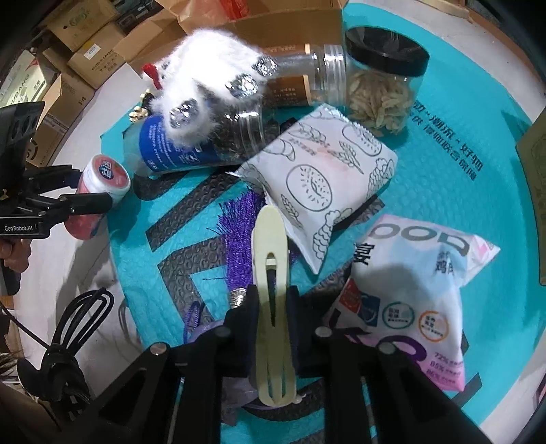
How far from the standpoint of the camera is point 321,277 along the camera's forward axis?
0.14 m

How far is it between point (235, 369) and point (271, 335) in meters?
0.04

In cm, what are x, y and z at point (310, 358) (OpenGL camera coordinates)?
(1.2, -4.8, -6.4)

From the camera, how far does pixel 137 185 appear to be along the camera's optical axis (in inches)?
7.24

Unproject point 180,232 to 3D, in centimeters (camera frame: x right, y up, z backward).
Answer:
(-8.3, -0.4, -16.2)

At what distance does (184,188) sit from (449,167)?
0.25 metres

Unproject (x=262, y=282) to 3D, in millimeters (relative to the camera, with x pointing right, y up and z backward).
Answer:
(-9, -31, -114)

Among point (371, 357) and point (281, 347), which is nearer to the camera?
point (371, 357)

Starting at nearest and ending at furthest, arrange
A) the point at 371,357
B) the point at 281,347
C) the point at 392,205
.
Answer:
the point at 371,357
the point at 281,347
the point at 392,205

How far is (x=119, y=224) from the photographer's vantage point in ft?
0.57

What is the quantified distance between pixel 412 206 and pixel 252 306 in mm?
140

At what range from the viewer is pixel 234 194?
163 mm

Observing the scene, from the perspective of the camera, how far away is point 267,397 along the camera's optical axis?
0.301ft

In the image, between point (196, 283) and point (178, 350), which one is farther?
point (196, 283)

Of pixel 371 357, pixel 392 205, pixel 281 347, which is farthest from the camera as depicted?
pixel 392 205

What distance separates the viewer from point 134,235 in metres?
0.17

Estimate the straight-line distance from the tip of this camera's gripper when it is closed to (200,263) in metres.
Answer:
0.07

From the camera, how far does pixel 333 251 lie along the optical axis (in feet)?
0.47

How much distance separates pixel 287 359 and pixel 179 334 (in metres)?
0.09

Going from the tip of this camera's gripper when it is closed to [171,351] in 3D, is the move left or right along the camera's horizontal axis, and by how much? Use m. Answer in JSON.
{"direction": "left", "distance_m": 0.043}

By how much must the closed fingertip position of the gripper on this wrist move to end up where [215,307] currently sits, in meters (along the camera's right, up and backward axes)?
(-0.048, -0.023, -0.012)

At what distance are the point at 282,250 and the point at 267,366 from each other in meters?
0.07

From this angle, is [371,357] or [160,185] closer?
[371,357]

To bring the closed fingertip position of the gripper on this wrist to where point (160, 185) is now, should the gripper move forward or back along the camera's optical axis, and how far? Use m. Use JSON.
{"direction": "forward", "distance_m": 0.050}

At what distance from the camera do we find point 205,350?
0.06 meters

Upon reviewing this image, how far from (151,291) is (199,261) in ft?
0.19

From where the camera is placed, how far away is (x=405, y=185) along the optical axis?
0.15 meters
